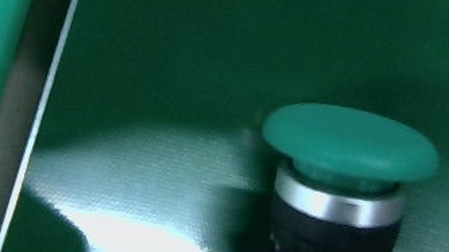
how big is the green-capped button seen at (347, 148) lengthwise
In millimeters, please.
~43 millimeters.
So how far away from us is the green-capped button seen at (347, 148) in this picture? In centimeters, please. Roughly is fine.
~14 centimeters.
